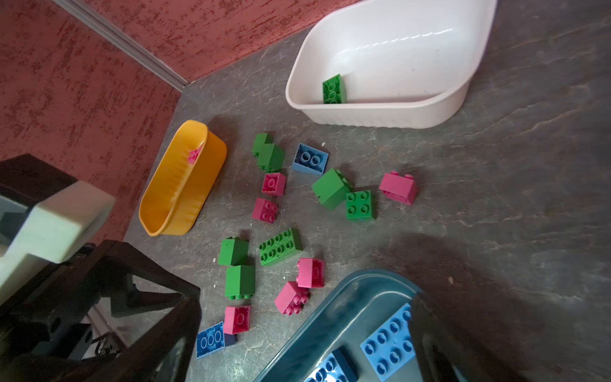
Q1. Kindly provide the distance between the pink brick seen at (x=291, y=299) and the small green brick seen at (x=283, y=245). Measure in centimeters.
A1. It's about 6.9 centimeters.

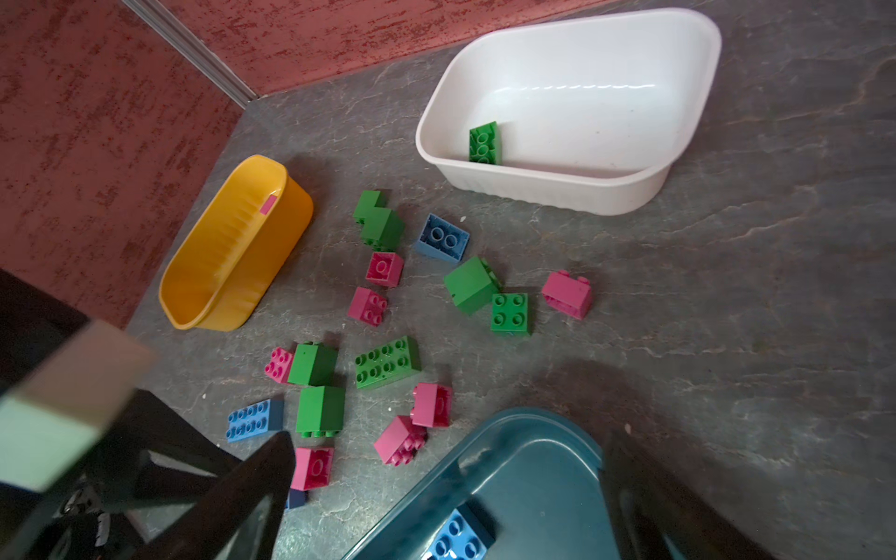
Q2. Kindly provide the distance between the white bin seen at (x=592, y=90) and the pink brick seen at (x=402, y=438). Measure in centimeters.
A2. It's about 37.0 centimeters.

